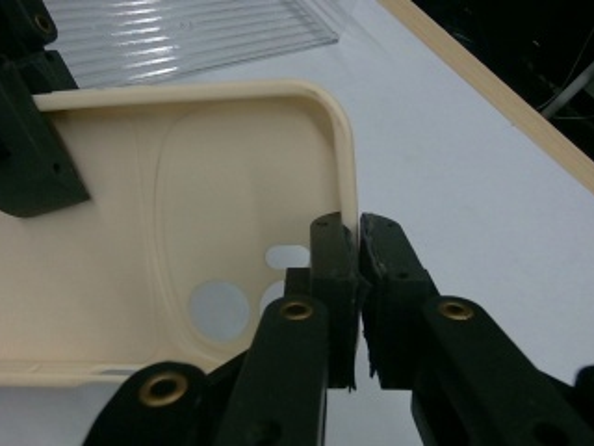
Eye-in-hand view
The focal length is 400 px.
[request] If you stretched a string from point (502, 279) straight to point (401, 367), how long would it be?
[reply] Approximately 21.6 centimeters
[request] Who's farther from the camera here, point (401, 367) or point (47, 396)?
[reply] Point (47, 396)
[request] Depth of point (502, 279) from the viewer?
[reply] Approximately 25.8 centimeters
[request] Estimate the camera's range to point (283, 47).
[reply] Approximately 32.4 centimeters
